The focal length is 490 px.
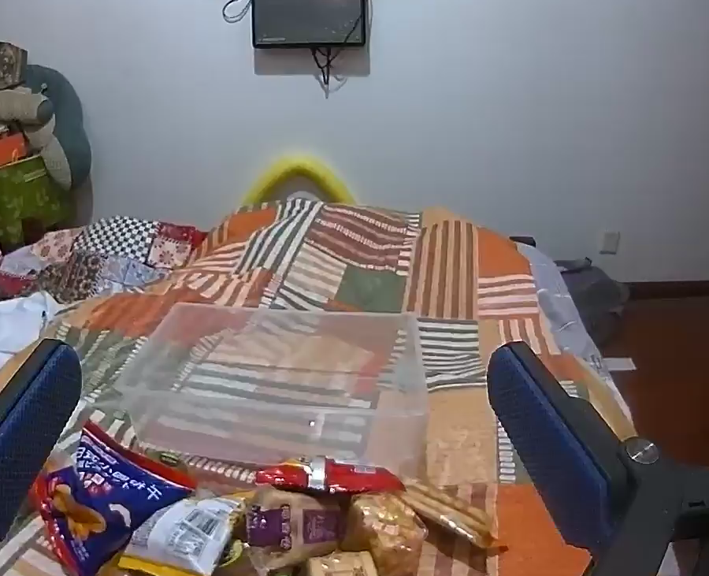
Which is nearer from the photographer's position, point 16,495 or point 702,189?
point 16,495

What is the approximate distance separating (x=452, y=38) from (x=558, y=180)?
0.67 meters

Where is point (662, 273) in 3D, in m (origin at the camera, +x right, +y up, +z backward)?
(1.406, 0.009, -1.900)

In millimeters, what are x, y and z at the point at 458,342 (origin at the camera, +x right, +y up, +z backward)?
(155, -83, -712)

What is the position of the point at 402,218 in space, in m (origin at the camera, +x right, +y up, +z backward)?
(0.105, 0.147, -1.042)

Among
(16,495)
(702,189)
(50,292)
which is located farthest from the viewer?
(702,189)

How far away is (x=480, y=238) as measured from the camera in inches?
36.11

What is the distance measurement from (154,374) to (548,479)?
1.387 feet

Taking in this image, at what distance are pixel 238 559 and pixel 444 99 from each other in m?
1.66

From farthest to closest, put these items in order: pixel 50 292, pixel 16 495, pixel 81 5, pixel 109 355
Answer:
pixel 81 5 → pixel 50 292 → pixel 109 355 → pixel 16 495

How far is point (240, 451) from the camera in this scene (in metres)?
0.39

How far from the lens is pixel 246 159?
176.2 cm

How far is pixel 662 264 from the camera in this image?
188.3 cm

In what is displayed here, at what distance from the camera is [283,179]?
5.783 feet

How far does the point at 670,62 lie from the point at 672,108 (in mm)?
183

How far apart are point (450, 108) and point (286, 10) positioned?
0.67 meters

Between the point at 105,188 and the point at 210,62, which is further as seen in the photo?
the point at 105,188

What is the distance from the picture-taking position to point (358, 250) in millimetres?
900

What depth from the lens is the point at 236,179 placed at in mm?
1796

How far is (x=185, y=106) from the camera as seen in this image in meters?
1.68

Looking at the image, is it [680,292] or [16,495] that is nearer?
[16,495]

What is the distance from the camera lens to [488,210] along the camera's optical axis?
181.5cm

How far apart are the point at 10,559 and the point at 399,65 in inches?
67.32
